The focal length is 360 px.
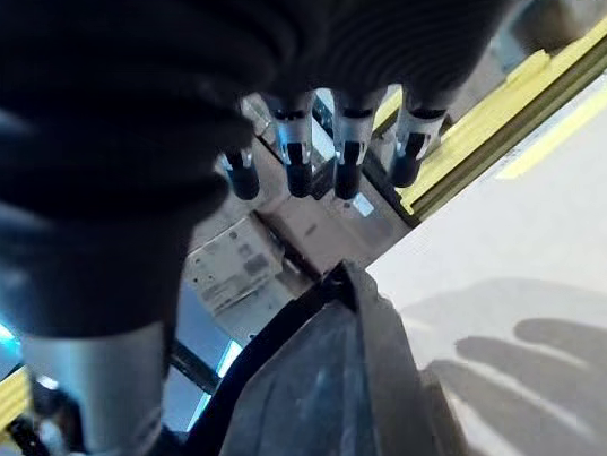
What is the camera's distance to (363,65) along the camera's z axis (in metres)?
0.090

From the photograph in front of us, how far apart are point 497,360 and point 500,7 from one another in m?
0.125

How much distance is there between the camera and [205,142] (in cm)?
8.5

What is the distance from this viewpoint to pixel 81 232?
0.226ft

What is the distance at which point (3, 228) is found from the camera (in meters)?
0.065

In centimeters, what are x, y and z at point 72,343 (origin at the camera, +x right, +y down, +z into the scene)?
(-5.5, 2.7, 8.4)

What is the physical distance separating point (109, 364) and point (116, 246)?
3.4 cm

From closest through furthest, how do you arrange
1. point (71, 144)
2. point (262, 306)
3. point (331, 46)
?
point (71, 144) → point (331, 46) → point (262, 306)

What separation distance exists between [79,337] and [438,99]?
4.51 inches

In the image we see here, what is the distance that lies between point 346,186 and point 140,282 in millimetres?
114

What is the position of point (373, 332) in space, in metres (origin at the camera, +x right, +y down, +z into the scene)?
(0.031, 0.045, 0.152)

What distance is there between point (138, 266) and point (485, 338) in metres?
0.146

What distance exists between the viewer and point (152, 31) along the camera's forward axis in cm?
6.5

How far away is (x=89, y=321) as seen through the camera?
84 mm

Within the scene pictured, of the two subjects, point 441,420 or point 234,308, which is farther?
point 234,308

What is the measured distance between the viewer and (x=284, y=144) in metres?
0.198

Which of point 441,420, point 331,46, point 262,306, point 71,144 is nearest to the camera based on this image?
point 71,144

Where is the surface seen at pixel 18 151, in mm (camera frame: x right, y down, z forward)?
(-48, -13, 62)

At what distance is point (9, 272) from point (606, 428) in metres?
0.155

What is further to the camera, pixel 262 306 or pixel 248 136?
pixel 262 306

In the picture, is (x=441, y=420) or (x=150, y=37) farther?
(x=441, y=420)

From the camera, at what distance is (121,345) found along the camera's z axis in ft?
0.289

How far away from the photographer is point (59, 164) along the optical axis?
2.49 inches
